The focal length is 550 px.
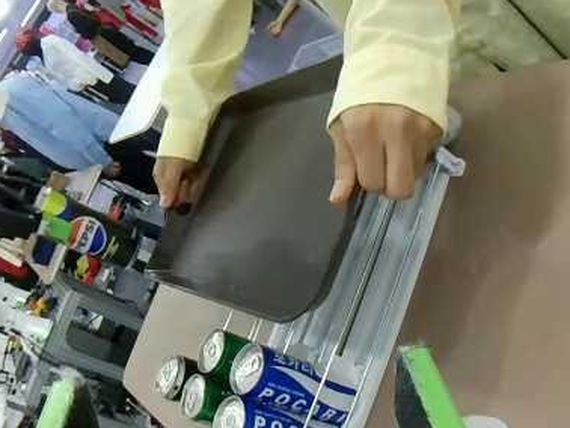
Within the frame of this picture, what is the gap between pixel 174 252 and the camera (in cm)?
78.4

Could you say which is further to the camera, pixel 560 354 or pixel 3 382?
pixel 3 382

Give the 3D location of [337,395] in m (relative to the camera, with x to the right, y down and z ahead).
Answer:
(0.053, 0.185, 0.538)

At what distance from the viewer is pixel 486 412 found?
44.1 cm

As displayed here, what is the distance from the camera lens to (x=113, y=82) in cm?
376.6

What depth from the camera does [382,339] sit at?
1.885 ft

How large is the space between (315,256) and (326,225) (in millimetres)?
31

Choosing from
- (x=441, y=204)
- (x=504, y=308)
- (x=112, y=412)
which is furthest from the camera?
(x=112, y=412)

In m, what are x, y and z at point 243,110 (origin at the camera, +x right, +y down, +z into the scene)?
(-0.059, -0.148, 0.778)

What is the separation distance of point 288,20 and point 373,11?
3.546 metres

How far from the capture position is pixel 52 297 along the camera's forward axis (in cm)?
258.5

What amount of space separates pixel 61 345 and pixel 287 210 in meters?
2.250

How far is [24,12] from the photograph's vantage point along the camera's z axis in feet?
13.032

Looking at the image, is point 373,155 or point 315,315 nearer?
point 373,155

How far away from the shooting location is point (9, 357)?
2.642 metres

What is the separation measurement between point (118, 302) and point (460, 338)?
245.8cm

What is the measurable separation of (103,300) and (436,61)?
2.515 metres

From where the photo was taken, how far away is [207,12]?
2.271 ft

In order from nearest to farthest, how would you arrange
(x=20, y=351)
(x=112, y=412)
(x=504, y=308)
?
(x=504, y=308) → (x=20, y=351) → (x=112, y=412)

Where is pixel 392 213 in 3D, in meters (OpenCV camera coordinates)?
(0.130, -0.001, 0.654)

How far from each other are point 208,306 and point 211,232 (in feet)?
0.879

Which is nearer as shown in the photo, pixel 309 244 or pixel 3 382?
pixel 309 244

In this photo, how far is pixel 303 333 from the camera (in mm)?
684
